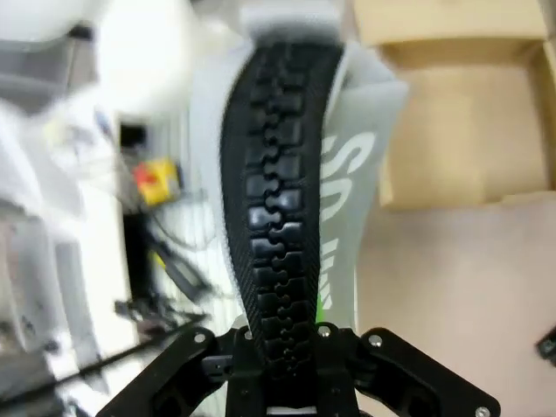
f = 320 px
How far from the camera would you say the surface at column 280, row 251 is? around 7.8 centimeters
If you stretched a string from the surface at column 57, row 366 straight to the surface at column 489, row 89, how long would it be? around 139.4 centimeters
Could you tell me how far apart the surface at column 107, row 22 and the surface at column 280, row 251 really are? around 30.3 centimeters
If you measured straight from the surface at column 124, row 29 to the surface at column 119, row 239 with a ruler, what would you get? around 52.2 centimeters
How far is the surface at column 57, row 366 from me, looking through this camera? around 85.0 centimeters
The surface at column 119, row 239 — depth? around 65.9 centimeters
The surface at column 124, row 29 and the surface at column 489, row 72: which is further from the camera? the surface at column 489, row 72
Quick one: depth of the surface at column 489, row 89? around 33.9 centimeters
